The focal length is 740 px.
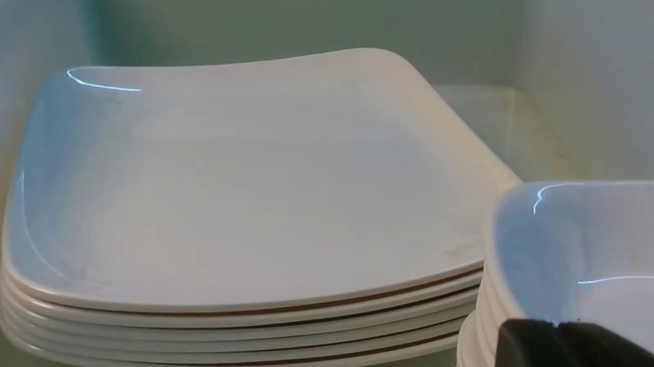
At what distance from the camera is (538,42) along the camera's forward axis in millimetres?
546

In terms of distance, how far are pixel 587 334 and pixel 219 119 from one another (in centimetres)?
33.8

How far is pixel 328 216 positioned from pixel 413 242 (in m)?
0.04

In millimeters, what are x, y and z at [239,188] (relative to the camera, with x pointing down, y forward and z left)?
(3, 367, 44)

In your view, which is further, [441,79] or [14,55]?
[441,79]

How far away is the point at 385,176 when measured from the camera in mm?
379

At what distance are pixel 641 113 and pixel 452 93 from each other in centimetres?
18.6

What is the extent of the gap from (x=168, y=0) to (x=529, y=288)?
1.318 feet

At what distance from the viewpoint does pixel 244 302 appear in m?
0.28

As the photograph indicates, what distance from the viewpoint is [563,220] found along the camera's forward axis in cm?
26.0

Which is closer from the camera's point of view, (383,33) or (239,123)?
(239,123)

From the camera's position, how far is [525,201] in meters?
0.26

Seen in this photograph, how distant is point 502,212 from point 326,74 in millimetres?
248

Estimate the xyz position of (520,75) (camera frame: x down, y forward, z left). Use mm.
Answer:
(-82, 576, -146)

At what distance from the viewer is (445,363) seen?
1.019 feet

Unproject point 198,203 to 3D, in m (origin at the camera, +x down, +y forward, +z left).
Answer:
(0.010, 0.354, 0.062)

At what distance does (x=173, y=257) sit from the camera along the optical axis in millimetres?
316

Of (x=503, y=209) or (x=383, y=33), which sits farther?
(x=383, y=33)

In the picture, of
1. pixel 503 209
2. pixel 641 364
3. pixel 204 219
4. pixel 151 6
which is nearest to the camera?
pixel 641 364

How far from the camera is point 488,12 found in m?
0.56

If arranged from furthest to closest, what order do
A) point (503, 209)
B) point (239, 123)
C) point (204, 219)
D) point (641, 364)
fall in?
point (239, 123) > point (204, 219) > point (503, 209) > point (641, 364)

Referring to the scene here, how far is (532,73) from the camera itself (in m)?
0.56

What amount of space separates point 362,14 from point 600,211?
0.33 m
